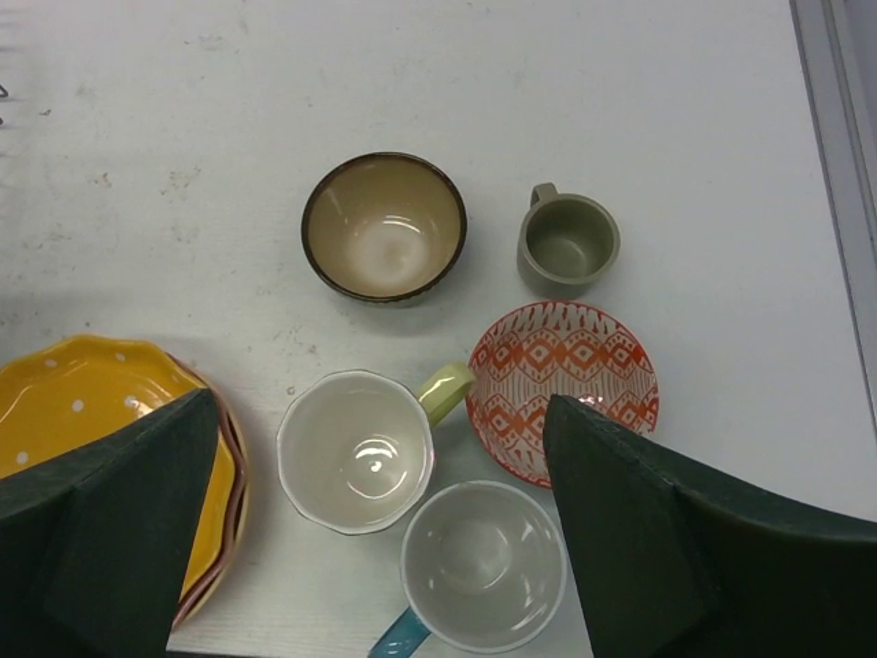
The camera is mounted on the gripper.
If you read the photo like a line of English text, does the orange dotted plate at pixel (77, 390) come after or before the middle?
before

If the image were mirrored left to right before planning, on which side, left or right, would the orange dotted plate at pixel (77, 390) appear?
right

